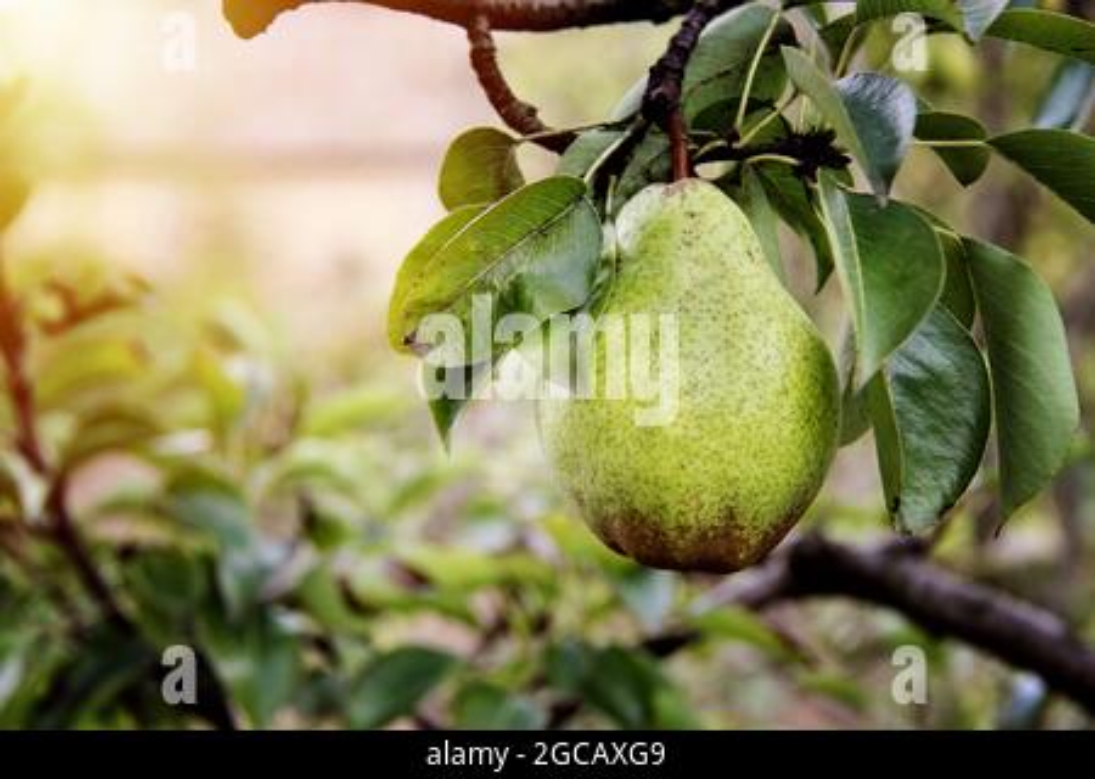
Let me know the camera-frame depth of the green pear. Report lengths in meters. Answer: 0.539 m.
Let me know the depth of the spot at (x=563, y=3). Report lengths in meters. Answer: 0.613 m.
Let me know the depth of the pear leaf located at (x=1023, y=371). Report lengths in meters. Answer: 0.574 m.
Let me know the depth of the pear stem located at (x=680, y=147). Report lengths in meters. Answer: 0.567 m.
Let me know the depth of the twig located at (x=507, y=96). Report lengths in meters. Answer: 0.589 m.
